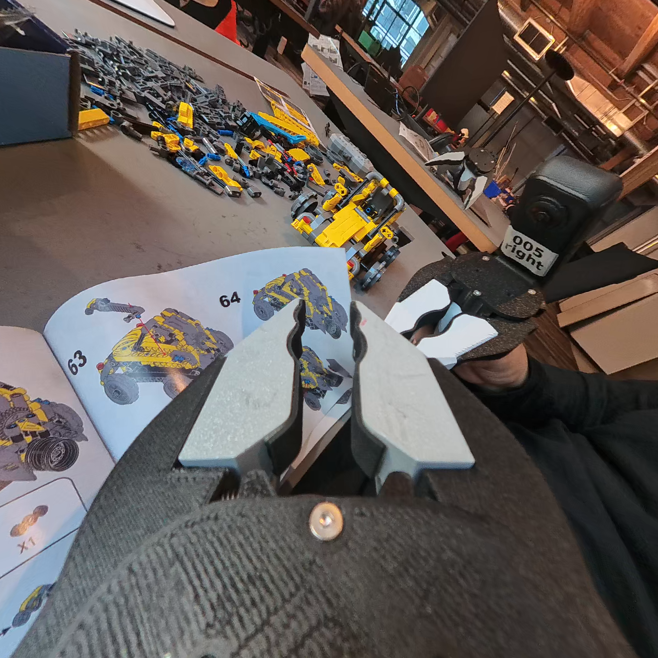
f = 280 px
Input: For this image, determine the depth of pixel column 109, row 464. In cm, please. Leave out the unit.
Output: 11.3
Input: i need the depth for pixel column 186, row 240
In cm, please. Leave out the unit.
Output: 21.6
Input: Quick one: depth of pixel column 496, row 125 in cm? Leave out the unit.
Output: 487.2
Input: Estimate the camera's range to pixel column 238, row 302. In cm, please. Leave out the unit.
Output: 18.6
